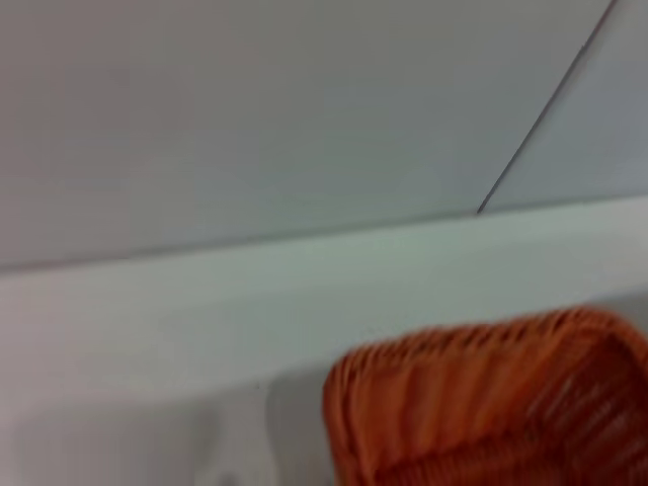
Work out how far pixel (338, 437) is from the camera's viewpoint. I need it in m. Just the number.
0.298

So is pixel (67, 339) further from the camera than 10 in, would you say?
yes

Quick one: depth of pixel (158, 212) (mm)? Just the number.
425

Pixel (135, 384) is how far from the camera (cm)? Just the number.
39.1

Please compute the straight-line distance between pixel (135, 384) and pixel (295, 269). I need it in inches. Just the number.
5.8

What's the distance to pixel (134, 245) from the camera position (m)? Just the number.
0.446

